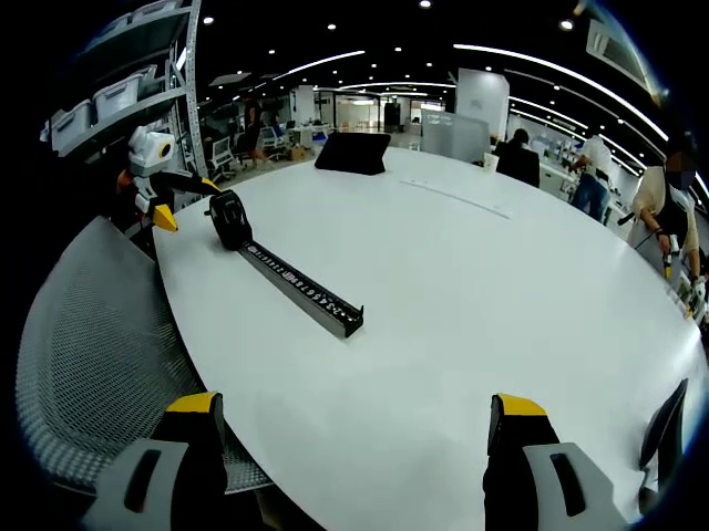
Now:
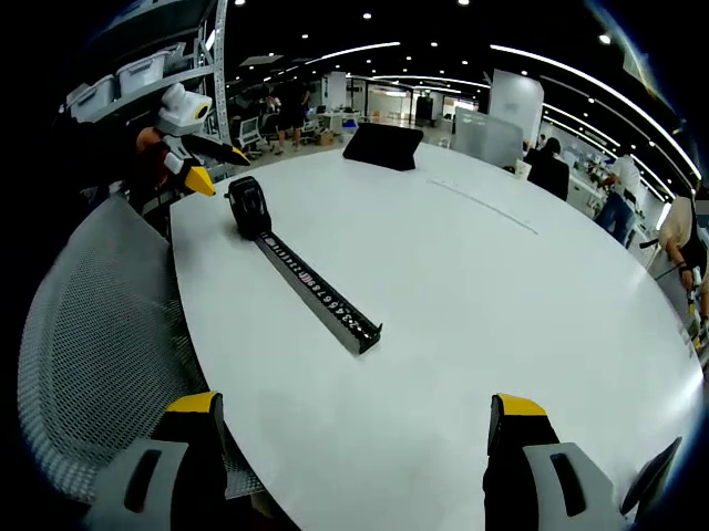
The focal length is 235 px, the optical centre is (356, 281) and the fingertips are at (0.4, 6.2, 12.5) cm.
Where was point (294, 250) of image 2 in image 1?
[275, 254]
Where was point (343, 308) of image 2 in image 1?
[326, 298]
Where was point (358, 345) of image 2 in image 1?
[343, 329]
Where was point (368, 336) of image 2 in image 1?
[352, 319]
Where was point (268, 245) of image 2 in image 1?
[251, 252]
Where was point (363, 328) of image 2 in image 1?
[347, 312]
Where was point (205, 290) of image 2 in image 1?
[194, 300]
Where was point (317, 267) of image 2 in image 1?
[299, 266]
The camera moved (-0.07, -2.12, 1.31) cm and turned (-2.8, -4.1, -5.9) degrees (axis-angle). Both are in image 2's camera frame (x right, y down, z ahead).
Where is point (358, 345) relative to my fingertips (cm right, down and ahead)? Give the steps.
Match in image 1: (343, 329)
Lens distortion: small
With the camera's turn undone = (343, 329) rotated by (2.8, 4.1, 5.9) degrees = (356, 316)
Shift in y = 316 - 345 = -29 px
Pixels from centre = 316 - 281 = 35 px
Depth = (focal length × move down - pixels from centre × move ahead) / shift = (235 × (-2.12) - 35 × 1.31) / (-29) = (-498.2 - 45.85) / (-29) = -544.05 / (-29) = 18.8 cm
Right of the camera ≈ 0.1 cm
Down from the camera ≈ 5.3 cm
From the fingertips = (right, down, depth) - fingertips = (0.1, 5.3, 18.8) - (0.4, 6.2, 12.5) = (-0.3, -0.9, 6.3) cm
Is that point where the fingertips would close? no
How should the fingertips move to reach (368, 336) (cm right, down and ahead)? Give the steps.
Match in image 1: (352, 319)
Lens distortion: small
With the camera's turn undone = (352, 319) rotated by (2.8, 4.1, 5.9) degrees = (365, 308)
Shift in y = 308 - 336 = -28 px
Pixels from centre = 308 - 281 = 27 px
Depth = (focal length × move down - pixels from centre × move ahead) / shift = (235 × (-2.12) - 27 × 1.31) / (-28) = (-498.2 - 35.37) / (-28) = -533.57 / (-28) = 19.1 cm
Right of the camera ≈ 1.0 cm
Down from the camera ≈ 4.6 cm
From the fingertips = (right, down, depth) - fingertips = (1.0, 4.6, 19.1) - (0.4, 6.2, 12.5) = (0.6, -1.6, 6.6) cm
Is that point where the fingertips would close? no
